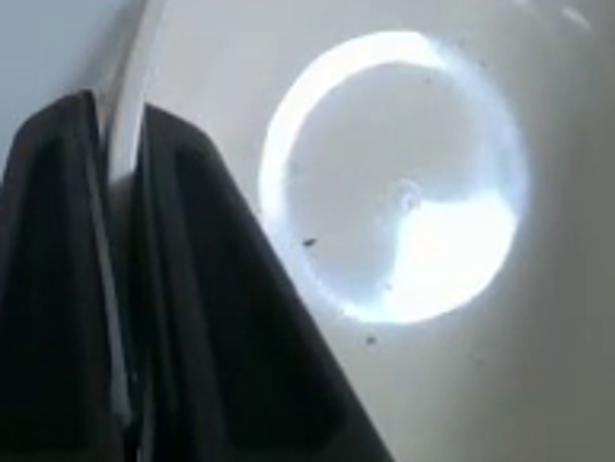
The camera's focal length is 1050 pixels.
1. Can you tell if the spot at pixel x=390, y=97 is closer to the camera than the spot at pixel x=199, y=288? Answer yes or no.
No.
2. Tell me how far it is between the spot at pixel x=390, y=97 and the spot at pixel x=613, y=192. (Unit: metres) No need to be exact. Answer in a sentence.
The straight-line distance between the spot at pixel x=390, y=97 and the spot at pixel x=613, y=192 is 0.04 m.
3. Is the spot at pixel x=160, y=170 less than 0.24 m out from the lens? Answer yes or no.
Yes.
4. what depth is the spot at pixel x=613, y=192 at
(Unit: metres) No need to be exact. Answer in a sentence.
The range from the camera to the spot at pixel x=613, y=192 is 0.20 m.
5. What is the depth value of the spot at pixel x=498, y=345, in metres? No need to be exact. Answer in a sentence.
The depth of the spot at pixel x=498, y=345 is 0.20 m.
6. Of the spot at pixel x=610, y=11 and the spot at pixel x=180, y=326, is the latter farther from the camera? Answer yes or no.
No.
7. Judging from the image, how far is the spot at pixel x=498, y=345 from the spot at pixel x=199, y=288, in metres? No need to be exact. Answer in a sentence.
The direct distance between the spot at pixel x=498, y=345 and the spot at pixel x=199, y=288 works out to 0.11 m.
